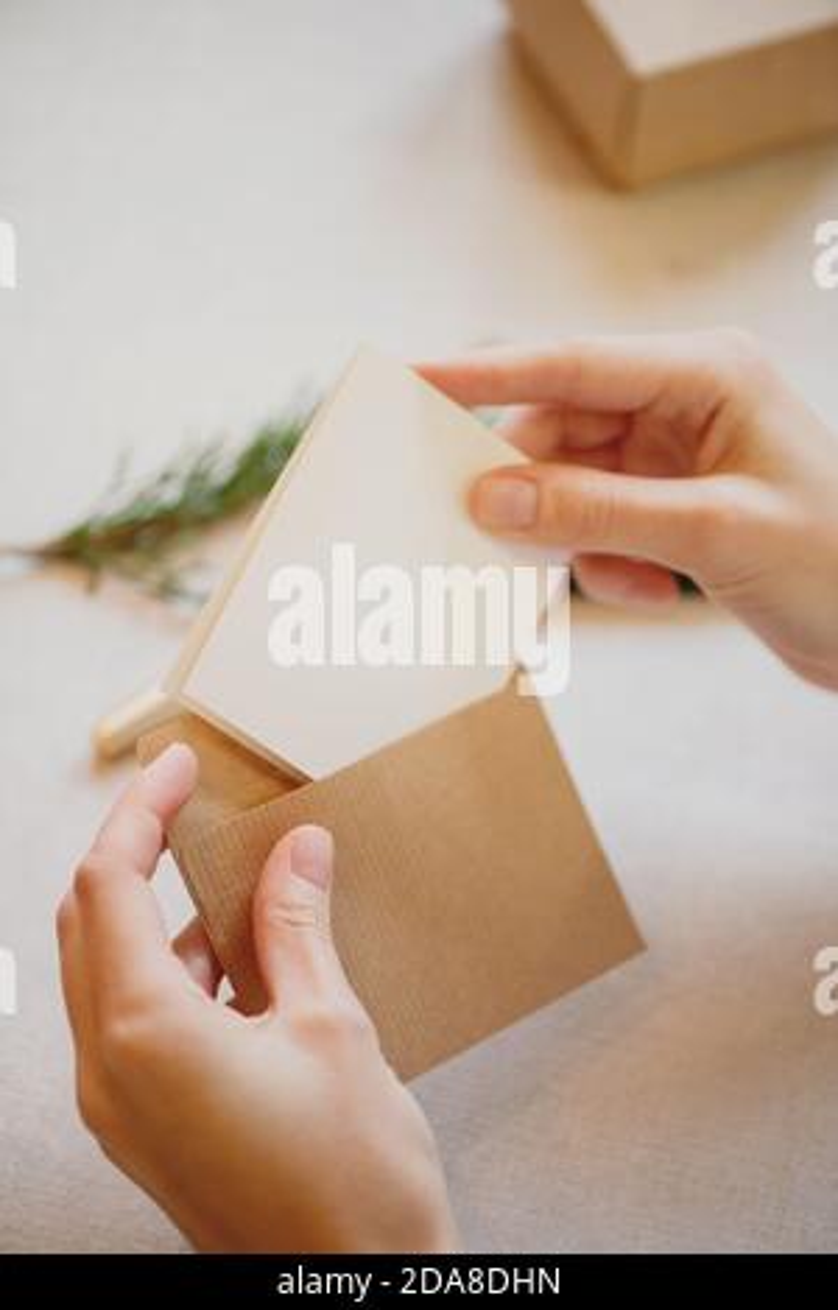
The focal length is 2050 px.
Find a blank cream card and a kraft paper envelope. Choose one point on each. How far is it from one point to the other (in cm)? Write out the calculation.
Blank cream card: pixel (358, 585), depth: about 52.5 cm
Kraft paper envelope: pixel (420, 870), depth: about 53.7 cm
Difference across the image: about 7.6 cm
Depth difference = 53.7 - 52.5 = 1.2 cm
Total distance = sqrt(difference across the image^2 + depth difference^2) = sqrt(7.6^2 + 1.2^2) = 7.7 cm
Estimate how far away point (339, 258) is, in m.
0.717
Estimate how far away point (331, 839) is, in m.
0.520
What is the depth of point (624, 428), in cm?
63.1
